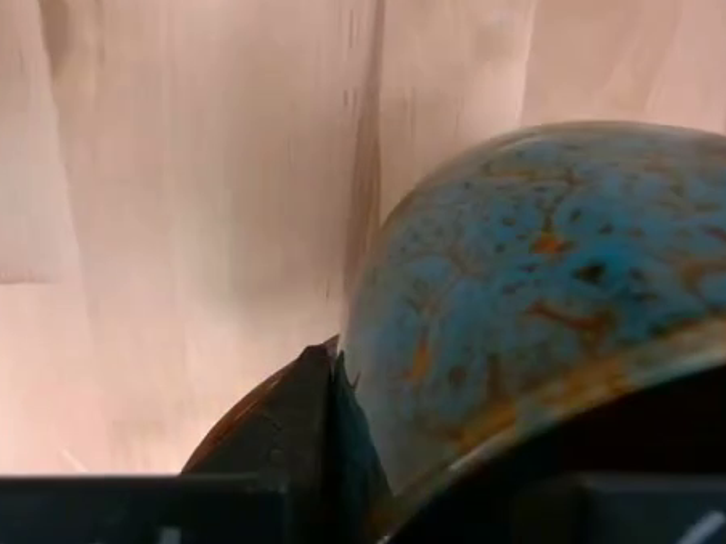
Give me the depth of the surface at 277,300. 0.171 metres
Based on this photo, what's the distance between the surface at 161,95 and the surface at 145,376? 0.091 metres
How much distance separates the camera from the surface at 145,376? 0.168 metres
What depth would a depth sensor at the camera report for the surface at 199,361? 0.172 metres
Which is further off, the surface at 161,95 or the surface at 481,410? The surface at 161,95
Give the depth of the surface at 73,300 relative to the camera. 0.154 metres
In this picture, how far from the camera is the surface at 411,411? 0.068 metres
